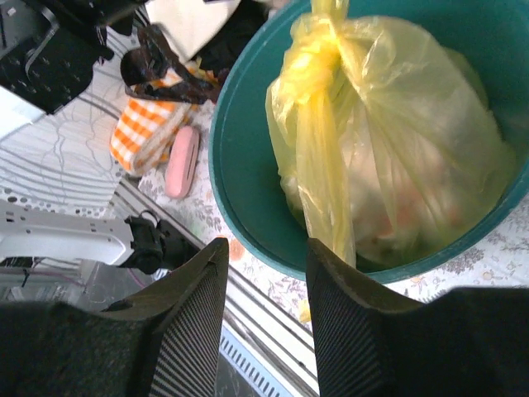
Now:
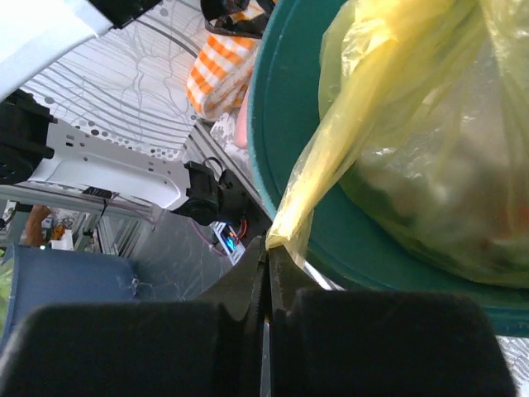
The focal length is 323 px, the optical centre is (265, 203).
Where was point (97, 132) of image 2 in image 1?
[15, 199]
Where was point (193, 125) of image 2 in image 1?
[119, 181]
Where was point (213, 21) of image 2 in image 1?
[133, 87]
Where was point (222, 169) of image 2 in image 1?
[157, 219]
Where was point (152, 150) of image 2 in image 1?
[77, 211]
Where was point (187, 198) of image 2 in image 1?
[132, 250]
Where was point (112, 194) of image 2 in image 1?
[33, 262]
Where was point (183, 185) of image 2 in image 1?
[126, 240]
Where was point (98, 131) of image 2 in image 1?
[16, 197]
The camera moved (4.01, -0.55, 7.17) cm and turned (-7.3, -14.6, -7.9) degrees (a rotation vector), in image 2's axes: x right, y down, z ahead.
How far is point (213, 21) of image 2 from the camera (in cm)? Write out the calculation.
Same point in image 1: (133, 87)
Lens distortion: small
Corrected for the turn = (133, 87) rotated by (7.3, 14.6, 7.9) degrees = (236, 35)
Parallax in x = 236 − 213 = 23 px
Pixels from centre = 236 − 265 = -29 px
Depth = (focal length × move right − pixels from centre × move ahead) ÷ parallax = (323 × 4.01 − (-29) × 7.17) ÷ 23 = (1295.23 − (-207.93)) ÷ 23 = 1503.16 ÷ 23 = 65.4 cm
